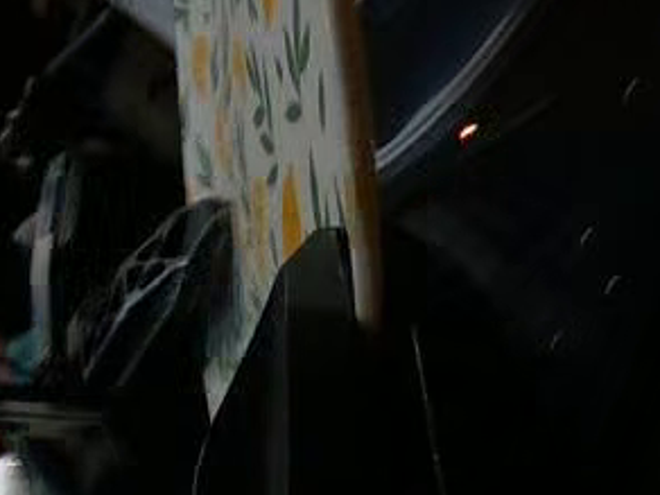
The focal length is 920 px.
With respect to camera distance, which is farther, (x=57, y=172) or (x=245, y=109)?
(x=57, y=172)

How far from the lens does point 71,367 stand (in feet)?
0.88

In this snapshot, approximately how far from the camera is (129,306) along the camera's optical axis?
0.811 ft

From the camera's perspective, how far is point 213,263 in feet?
0.74

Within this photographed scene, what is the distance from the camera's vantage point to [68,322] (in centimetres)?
29.0

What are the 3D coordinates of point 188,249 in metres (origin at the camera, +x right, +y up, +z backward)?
(-0.035, 0.000, -0.226)

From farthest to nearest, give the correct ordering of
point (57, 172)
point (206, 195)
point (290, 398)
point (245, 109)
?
point (57, 172) → point (206, 195) → point (245, 109) → point (290, 398)

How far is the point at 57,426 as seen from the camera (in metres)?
0.26

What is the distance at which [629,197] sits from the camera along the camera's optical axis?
1.066ft

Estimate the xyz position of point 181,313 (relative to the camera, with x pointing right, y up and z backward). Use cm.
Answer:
(-3.8, -1.6, -23.6)

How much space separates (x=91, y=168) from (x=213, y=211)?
12.8cm

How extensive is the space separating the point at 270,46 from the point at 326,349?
6.7 cm

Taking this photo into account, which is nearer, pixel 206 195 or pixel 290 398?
pixel 290 398

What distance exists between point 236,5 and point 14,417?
15.7 cm

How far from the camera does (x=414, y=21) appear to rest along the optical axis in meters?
0.55

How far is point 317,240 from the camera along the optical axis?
9.6 cm

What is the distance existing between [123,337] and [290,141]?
138 mm

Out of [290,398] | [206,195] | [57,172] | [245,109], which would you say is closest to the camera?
[290,398]

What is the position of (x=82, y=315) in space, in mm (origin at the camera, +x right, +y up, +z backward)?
(-77, -20, -283)

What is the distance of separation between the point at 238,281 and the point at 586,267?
164 millimetres

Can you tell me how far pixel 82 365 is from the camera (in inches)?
10.35

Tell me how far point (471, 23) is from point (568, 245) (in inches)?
9.90
